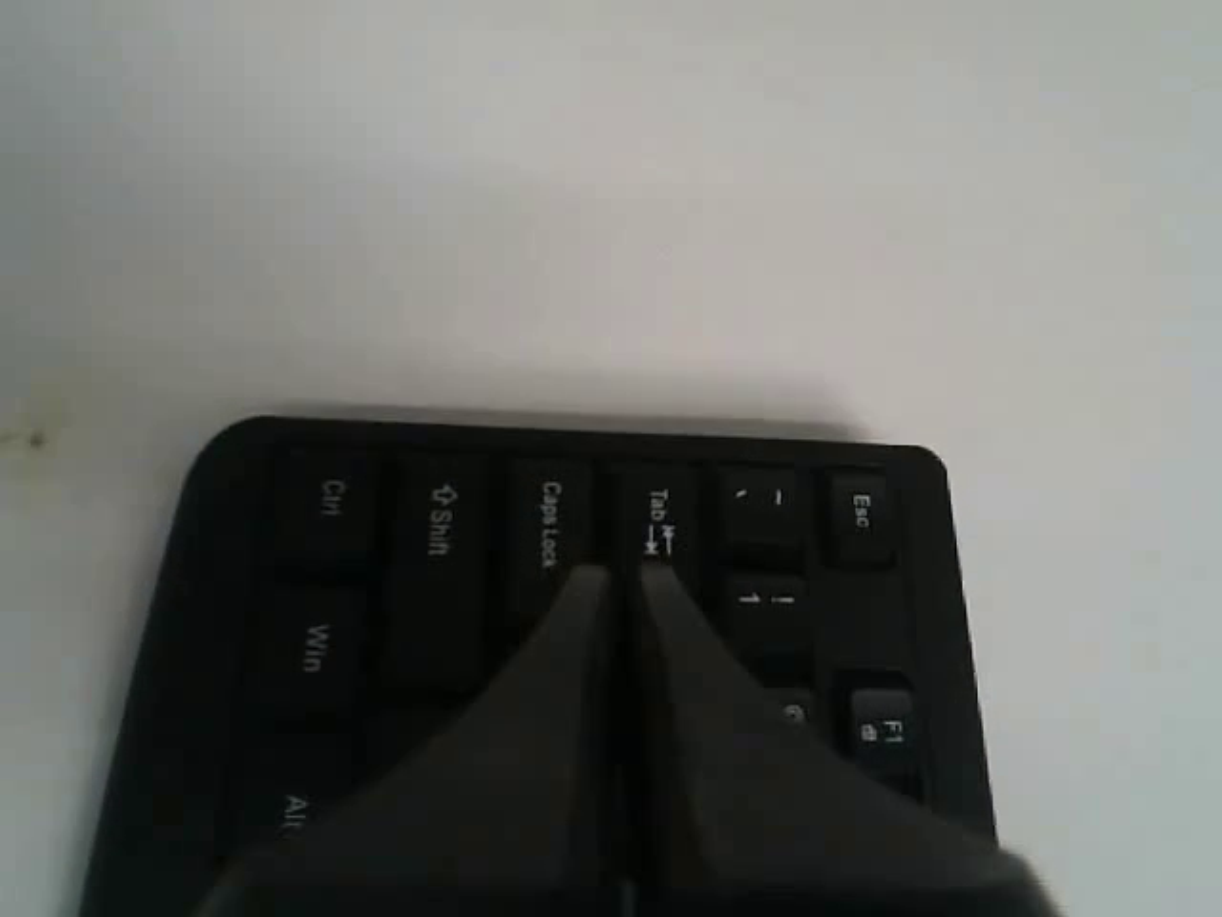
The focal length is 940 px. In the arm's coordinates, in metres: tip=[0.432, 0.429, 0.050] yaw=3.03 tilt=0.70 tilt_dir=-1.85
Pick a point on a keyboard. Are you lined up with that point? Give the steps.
Keyboard: pixel (358, 572)
Going straight down, the gripper lands at: (566, 701)
Offset right in the image ≈ -0.038 m
Offset up in the image ≈ 0.020 m
Image right, in the arm's axes = (cos(yaw), sin(yaw)) = (cos(3.03), sin(3.03)) = (-0.994, 0.111)
Image up, in the arm's axes = (-sin(yaw), cos(yaw)) = (-0.111, -0.994)
Move = offset right × image right + offset up × image up = -0.038 × (-0.994, 0.111) + 0.020 × (-0.111, -0.994) = (0.036, -0.024) m
New position = tip + move = (0.432, 0.429) + (0.036, -0.024) = (0.468, 0.405) m
Length of the move = √(0.036² + (-0.024)²) = 0.043 m
Lined up (within 0.02 m)? 0.043 ≥ 0.02, so no
